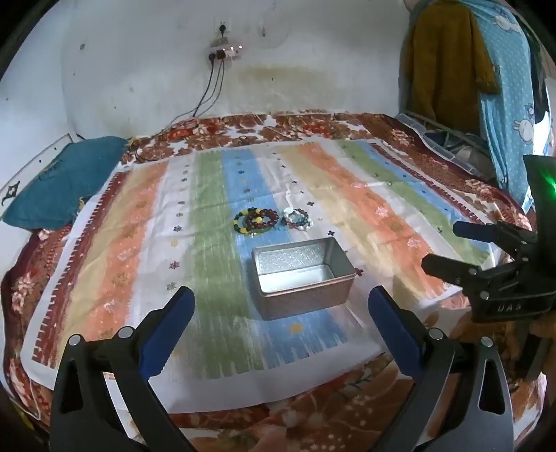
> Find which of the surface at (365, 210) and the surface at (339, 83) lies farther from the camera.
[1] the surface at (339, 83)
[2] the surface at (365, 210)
[1]
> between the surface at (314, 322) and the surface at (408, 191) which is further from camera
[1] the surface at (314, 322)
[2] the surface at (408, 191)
[2]
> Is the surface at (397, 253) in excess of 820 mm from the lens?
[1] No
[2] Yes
[1]
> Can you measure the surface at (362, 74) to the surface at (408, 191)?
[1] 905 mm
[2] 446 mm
[1]
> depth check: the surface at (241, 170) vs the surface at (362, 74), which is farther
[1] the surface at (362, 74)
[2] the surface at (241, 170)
[1]
